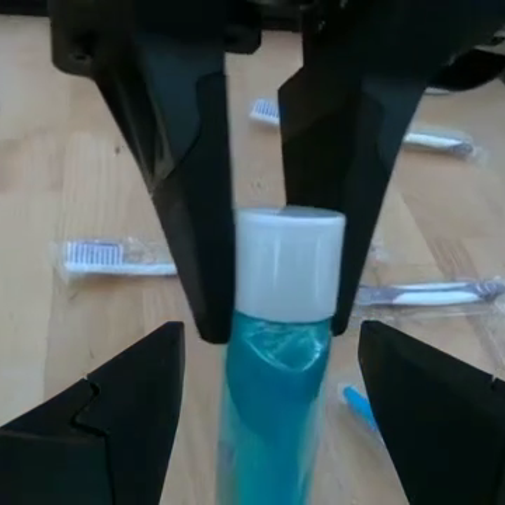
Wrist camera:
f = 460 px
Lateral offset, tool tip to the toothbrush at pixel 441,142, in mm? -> right by 159 mm
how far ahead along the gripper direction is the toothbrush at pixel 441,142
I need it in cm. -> 28 cm
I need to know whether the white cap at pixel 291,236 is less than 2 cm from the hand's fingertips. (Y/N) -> N
